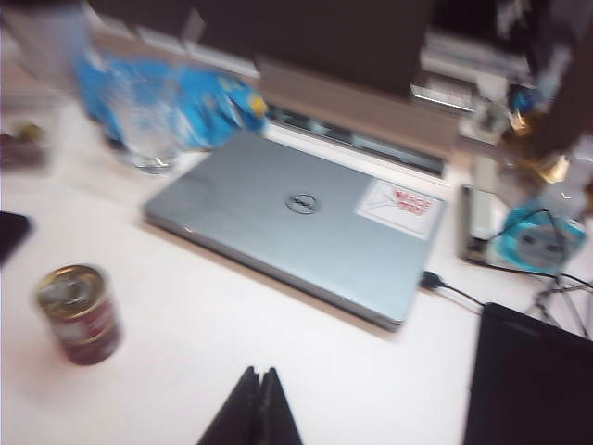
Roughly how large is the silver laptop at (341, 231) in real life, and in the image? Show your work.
True span ≈ 31.1 cm
Endpoints: (195, 166), (422, 268)
Span in pixels = √((422 - 195)² + (268 - 166)²) = 249 px
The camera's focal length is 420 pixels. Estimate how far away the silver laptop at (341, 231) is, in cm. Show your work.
Distance = focal length · true span / span in pixels = 420 · 31.1 / 249 = 52.5 cm
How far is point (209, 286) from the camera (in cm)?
43.8
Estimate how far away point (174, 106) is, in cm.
51.3
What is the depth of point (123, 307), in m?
0.411
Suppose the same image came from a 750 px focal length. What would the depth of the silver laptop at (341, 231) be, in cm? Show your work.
Distance = focal length · true span / span in pixels = 750 · 31.1 / 249 = 93.7 cm
